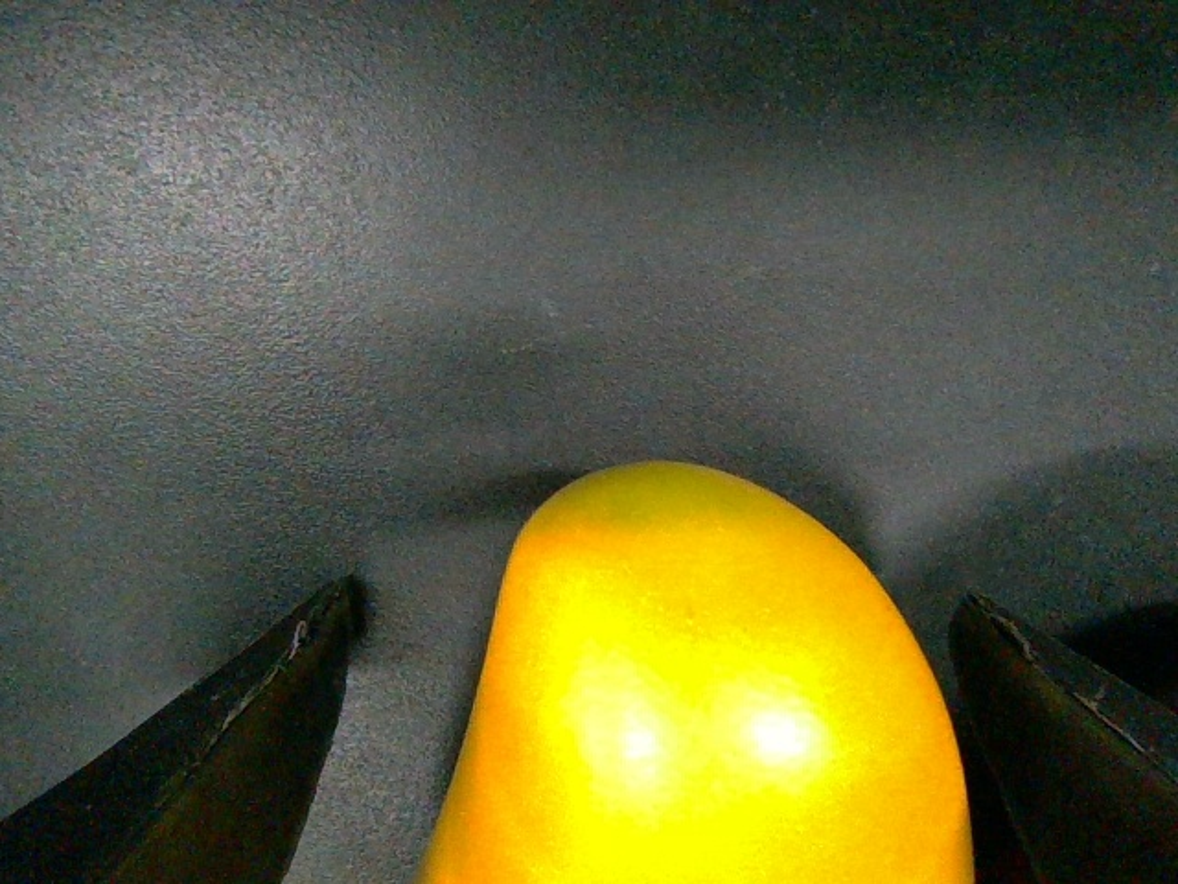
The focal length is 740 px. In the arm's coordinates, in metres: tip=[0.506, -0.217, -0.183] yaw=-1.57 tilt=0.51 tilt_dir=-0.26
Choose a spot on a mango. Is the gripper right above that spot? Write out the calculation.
Mango: pixel (700, 721)
Spot straight below the gripper: (646, 615)
Offset right in the image ≈ -0.003 m
Offset up in the image ≈ 0.000 m
Image right, in the arm's axes = (cos(yaw), sin(yaw)) = (cos(-1.57), sin(-1.57)) = (0.001, -1.000)
Image up, in the arm's axes = (-sin(yaw), cos(yaw)) = (1.000, 0.001)
Move = offset right × image right + offset up × image up = -0.003 × (0.001, -1.000) + 0.000 × (1.000, 0.001) = (0.000, 0.003) m
New position = tip + move = (0.506, -0.217) + (0.000, 0.003) = (0.506, -0.214) m
Distance to move = √(0.000² + 0.003²) = 0.003 m
Lined up (within 0.02 m)? 0.003 < 0.02, so yes
